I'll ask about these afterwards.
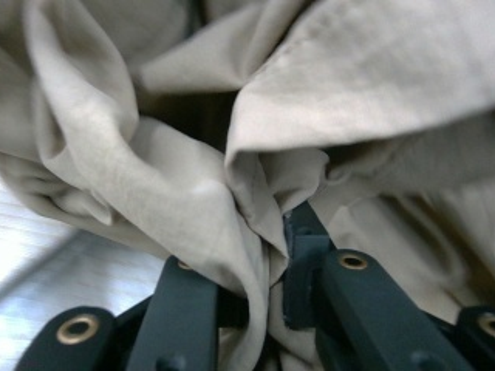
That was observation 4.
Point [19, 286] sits 138 millimetres from the camera.
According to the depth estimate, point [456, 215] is 132 millimetres from the camera.
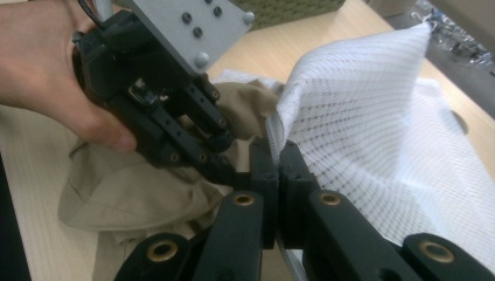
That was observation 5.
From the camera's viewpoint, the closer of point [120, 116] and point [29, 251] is point [120, 116].
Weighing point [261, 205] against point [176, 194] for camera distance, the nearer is point [261, 205].
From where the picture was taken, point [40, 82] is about 138 millimetres away.
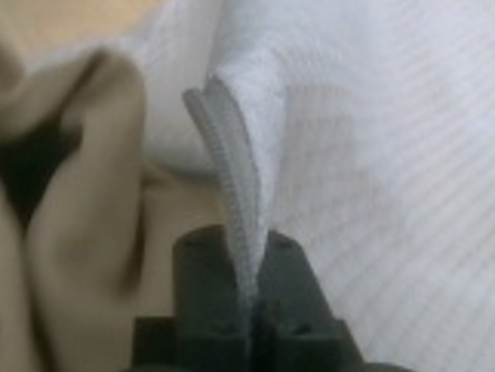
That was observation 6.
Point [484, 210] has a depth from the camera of 290 millimetres.
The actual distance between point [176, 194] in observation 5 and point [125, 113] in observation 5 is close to 90 millimetres.
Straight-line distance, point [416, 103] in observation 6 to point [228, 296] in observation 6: 240 millimetres.
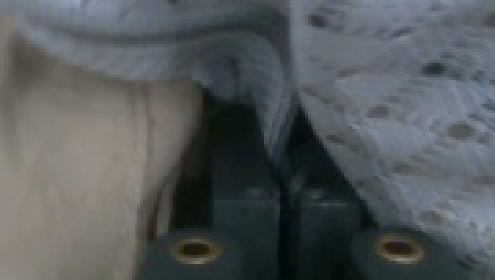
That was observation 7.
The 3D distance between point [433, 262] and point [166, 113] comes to 51 millimetres.
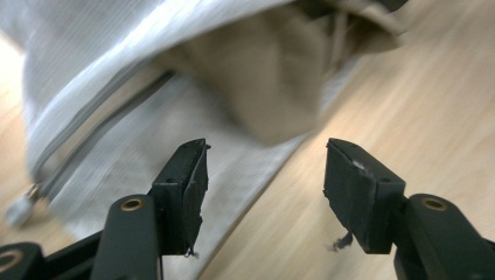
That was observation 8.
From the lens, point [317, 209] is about 117 millimetres away.
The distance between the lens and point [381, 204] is 67 millimetres.
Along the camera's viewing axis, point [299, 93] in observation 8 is 135 millimetres out.
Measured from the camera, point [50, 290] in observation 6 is 169 millimetres away.
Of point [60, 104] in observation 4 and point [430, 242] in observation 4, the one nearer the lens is point [60, 104] in observation 4.
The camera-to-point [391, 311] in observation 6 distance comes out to 241 millimetres.
